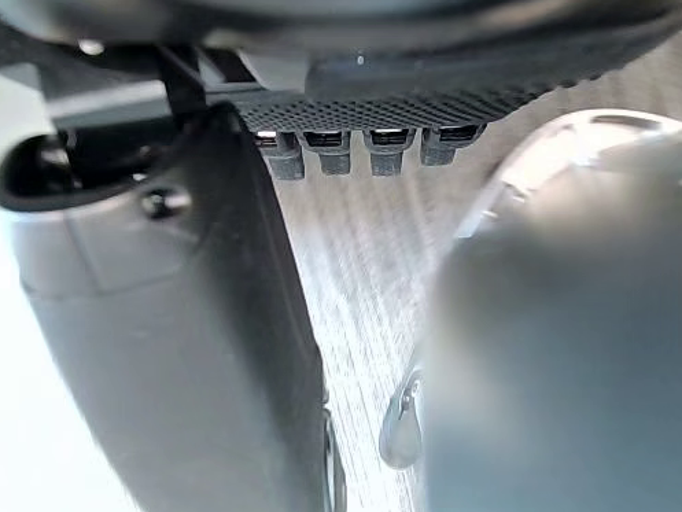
Say the depth of the point at column 187, row 507. In mm, please. Format: JSON -> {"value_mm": 69}
What's the depth of the point at column 239, row 118 in this frame, in mm? Format: JSON -> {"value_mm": 67}
What's the depth to the point at column 268, row 247, in mm? Format: JSON -> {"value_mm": 66}
Compute the norm of the vector from the point at column 187, row 507 to the point at column 281, row 334. In mm, please. Format: JSON -> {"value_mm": 32}
